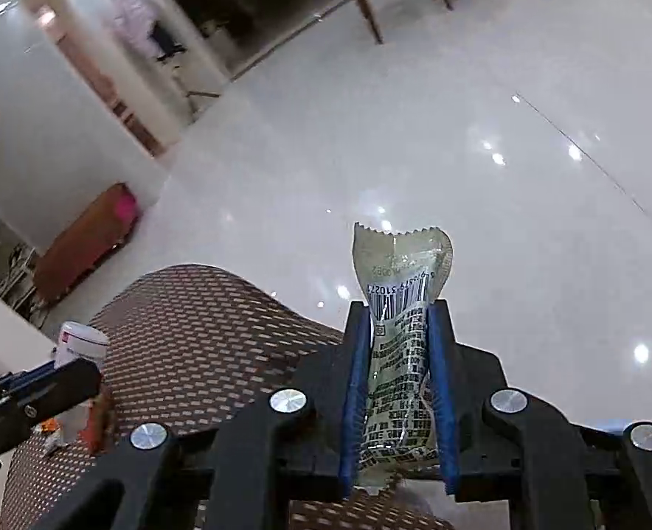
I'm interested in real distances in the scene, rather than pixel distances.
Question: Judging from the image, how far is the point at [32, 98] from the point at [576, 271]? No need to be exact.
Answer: The distance from the point at [32, 98] to the point at [576, 271] is 13 feet.

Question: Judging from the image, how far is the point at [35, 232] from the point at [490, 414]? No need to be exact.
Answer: The distance from the point at [35, 232] to the point at [490, 414] is 15 feet.

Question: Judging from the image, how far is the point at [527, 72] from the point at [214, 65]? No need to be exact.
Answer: The distance from the point at [527, 72] to the point at [214, 65] is 12 feet.

